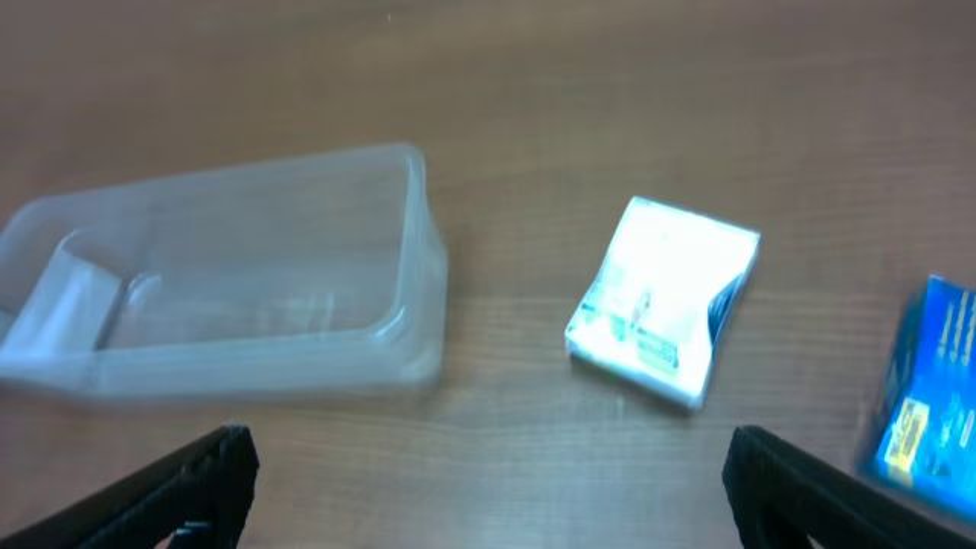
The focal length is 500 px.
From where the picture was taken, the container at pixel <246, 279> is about 417 millimeters away.
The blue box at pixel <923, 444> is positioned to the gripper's right.
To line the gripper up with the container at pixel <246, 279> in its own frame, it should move 203 millimeters left and 108 millimeters down.
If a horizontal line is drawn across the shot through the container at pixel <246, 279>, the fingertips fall below it.
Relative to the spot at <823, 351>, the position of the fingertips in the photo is lower.
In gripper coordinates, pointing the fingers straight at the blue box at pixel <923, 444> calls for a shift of 208 millimeters right and 100 millimeters down.
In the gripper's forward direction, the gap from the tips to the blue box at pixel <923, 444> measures 108 millimeters.
